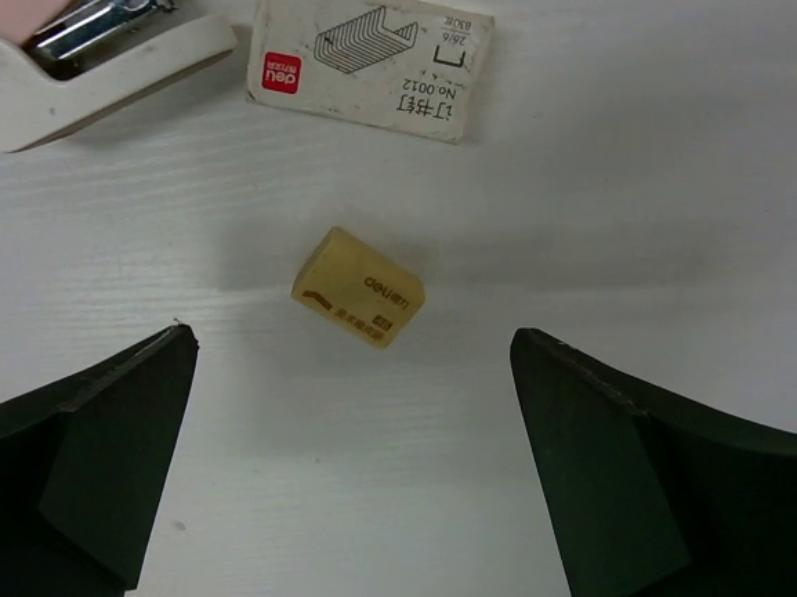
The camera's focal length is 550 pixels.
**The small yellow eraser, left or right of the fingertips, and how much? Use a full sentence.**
In the left-right direction, the small yellow eraser is displaced from the claw by 0.1 cm to the left.

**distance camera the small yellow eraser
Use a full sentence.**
Seen from the camera, the small yellow eraser lies at a depth of 15.1 cm.

